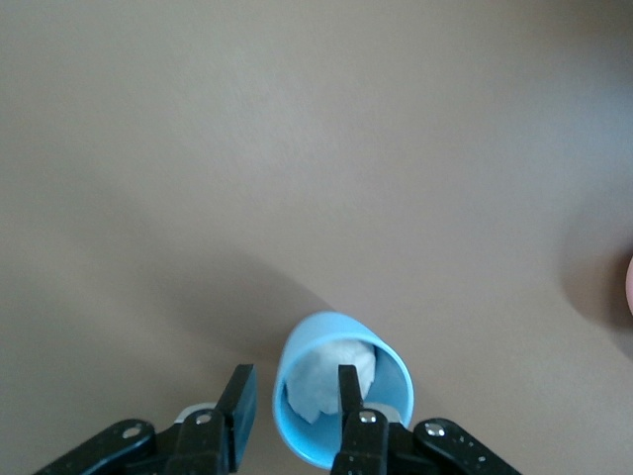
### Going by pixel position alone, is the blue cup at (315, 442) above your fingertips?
no

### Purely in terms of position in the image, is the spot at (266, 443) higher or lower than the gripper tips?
lower

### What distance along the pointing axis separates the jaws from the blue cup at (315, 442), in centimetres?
5.6

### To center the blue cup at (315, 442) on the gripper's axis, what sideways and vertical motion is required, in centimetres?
right: 0.7 and down: 6.2

